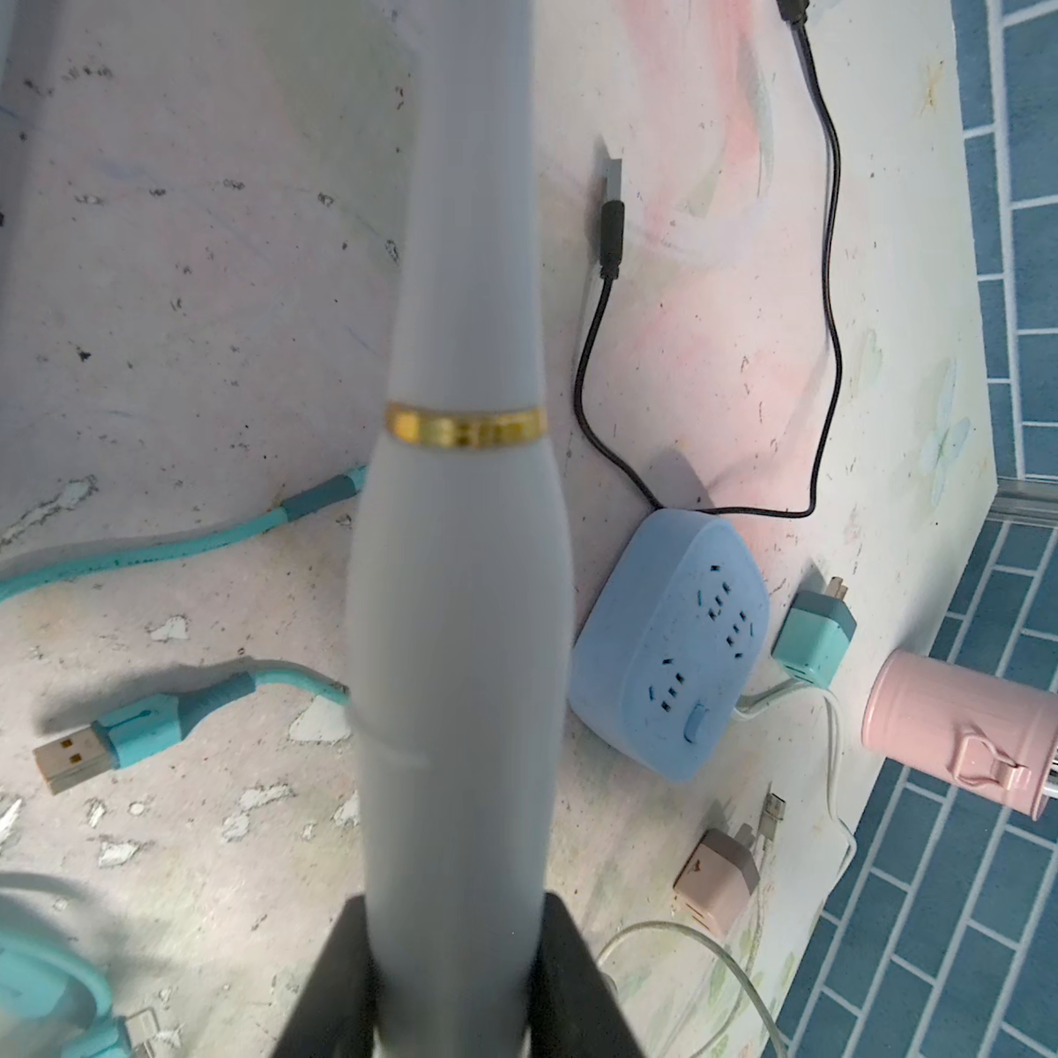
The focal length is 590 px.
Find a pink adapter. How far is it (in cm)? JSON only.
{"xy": [718, 878], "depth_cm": 34.7}
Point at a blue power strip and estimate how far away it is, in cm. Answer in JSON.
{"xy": [674, 652], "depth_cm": 23.9}
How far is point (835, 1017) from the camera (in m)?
0.587
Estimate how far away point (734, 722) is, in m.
0.358
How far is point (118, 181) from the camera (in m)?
0.122
